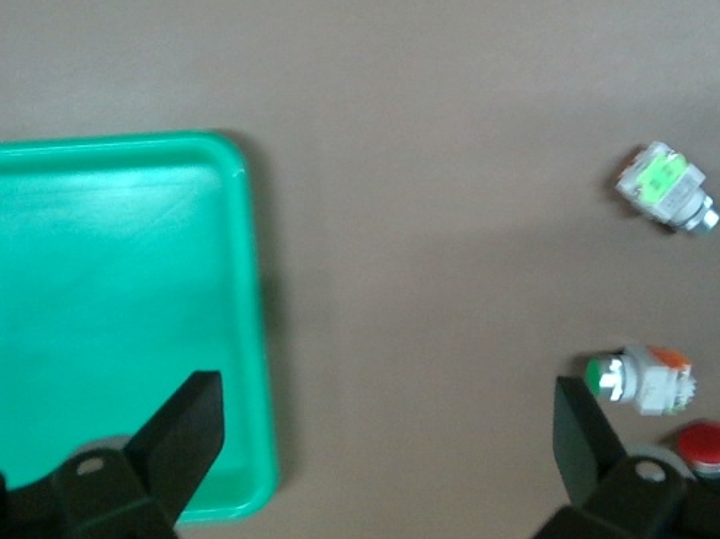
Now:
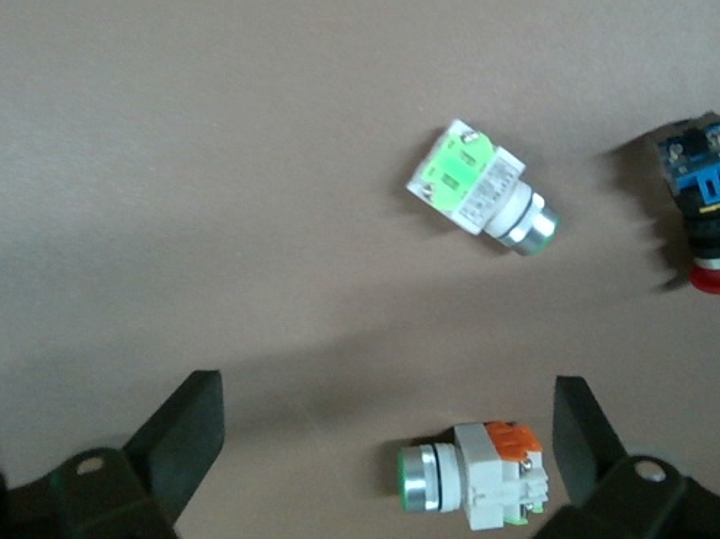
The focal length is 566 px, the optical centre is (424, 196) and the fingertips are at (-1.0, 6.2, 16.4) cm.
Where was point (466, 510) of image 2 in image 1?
[639, 398]
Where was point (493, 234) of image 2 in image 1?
[677, 222]
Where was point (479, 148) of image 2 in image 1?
[677, 164]
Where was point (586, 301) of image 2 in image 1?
out of view
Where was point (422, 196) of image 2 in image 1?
[632, 192]
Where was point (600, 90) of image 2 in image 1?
out of view
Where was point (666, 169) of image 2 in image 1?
out of view
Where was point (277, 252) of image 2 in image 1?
[523, 220]
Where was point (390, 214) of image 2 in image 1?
[600, 200]
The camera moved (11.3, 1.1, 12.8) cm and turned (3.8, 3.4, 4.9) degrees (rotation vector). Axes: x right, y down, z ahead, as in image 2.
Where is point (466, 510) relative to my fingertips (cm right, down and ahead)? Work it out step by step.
In image 1: (639, 398)
Lens distortion: small
With the camera's turn undone = (639, 398) rotated by (-3.8, -3.4, -4.9) degrees = (624, 418)
Parallax in x = 624 - 466 = 158 px
Pixels from centre = 624 - 424 = 200 px
Depth = (focal length × move right - pixels from centre × move ahead) / parallax = (566 × 11.3 - 200 × 12.8) / 158 = (6395.8 - 2560) / 158 = 3835.8 / 158 = 24.3 cm
Right of the camera = (x - centre x) × depth / focal length = (466 - 424) × 24.3 / 566 = 1.8 cm
Down from the camera = (y - centre y) × depth / focal length = (510 - 196) × 24.3 / 566 = 13.5 cm
Offset = (right, down, depth) - fingertips = (1.8, 13.5, 24.3) - (-1.0, 6.2, 16.4) = (2.8, 7.3, 7.9) cm
Between the fingers? no
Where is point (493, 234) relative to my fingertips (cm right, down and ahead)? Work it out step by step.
In image 1: (677, 222)
Lens distortion: small
With the camera's turn undone = (677, 222) rotated by (-3.8, -3.4, -4.9) degrees = (641, 239)
Parallax in x = 641 - 493 = 148 px
Pixels from centre = 641 - 424 = 217 px
Depth = (focal length × move right - pixels from centre × move ahead) / parallax = (566 × 11.3 - 217 × 12.8) / 148 = (6395.8 - 2777.6) / 148 = 3618.2 / 148 = 24.4 cm
Right of the camera = (x - centre x) × depth / focal length = (493 - 424) × 24.4 / 566 = 3.0 cm
Down from the camera = (y - centre y) × depth / focal length = (234 - 196) × 24.4 / 566 = 1.6 cm
Offset = (right, down, depth) - fingertips = (3.0, 1.6, 24.4) - (-1.0, 6.2, 16.4) = (4.0, -4.6, 8.0) cm
Between the fingers? no
